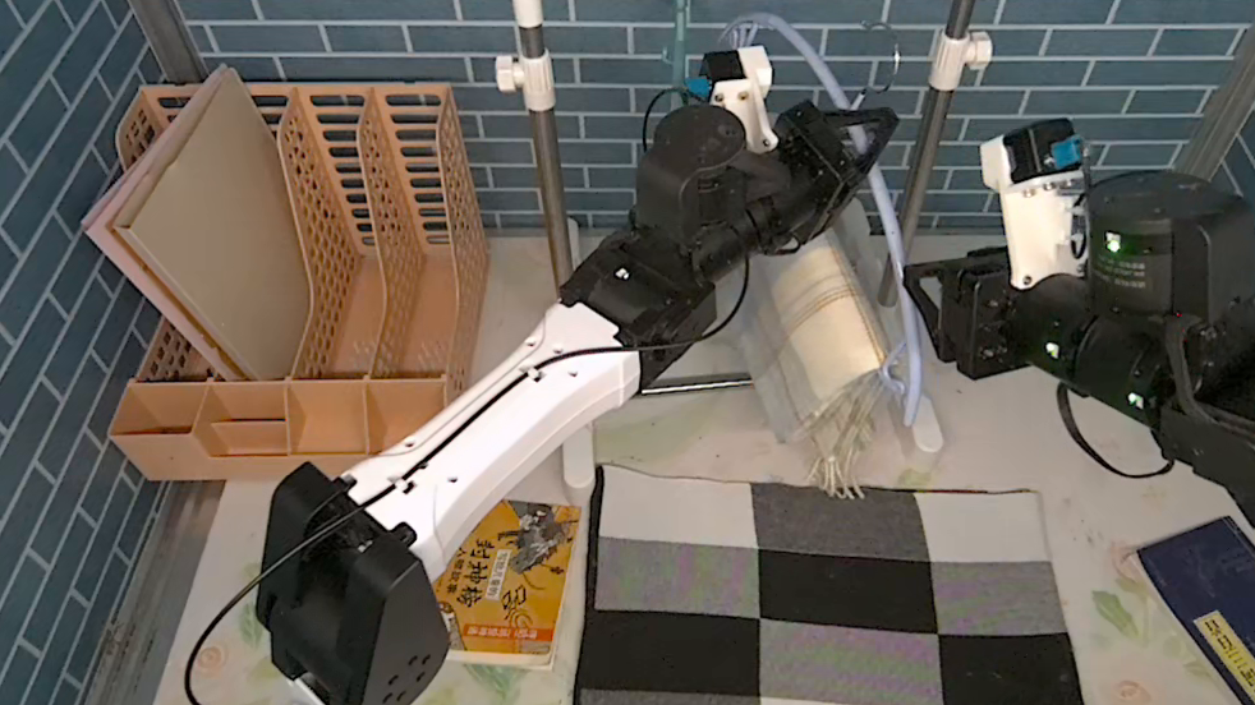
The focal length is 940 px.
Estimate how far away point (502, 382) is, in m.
0.540
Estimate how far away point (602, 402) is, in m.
0.573
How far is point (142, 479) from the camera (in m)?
0.994
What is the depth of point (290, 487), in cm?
48.7
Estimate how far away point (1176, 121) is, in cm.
114.3
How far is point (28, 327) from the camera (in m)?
0.815
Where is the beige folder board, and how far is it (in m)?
(208, 210), 0.949 m
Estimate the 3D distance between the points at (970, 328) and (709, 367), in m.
0.571
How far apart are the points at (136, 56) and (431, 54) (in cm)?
30.3
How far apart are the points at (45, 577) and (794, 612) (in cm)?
68.1
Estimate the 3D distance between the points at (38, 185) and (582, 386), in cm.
59.9
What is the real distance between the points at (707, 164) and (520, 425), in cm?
18.6
